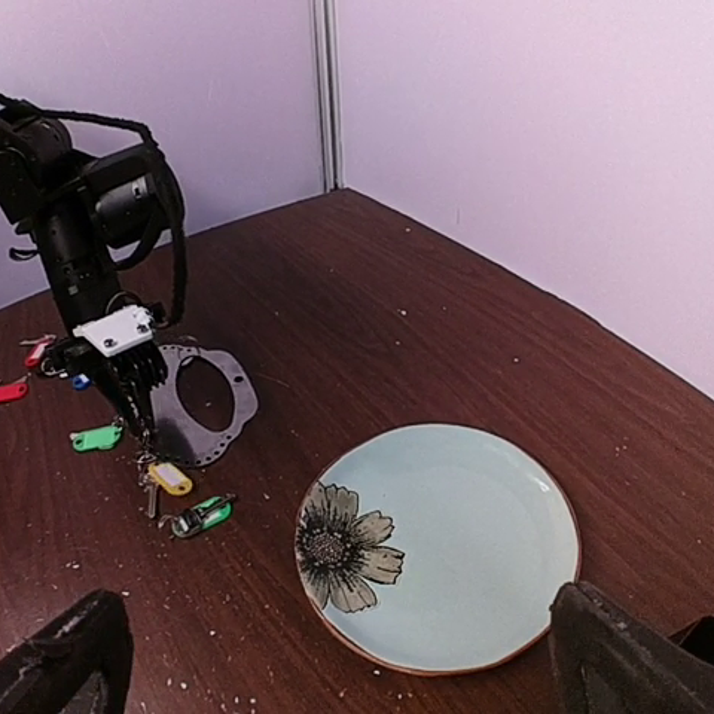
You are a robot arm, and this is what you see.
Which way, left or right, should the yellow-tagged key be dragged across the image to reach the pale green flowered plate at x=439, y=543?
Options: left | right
right
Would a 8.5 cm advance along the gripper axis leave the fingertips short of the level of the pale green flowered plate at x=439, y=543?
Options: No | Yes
Yes
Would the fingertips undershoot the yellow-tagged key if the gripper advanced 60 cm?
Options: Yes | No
No
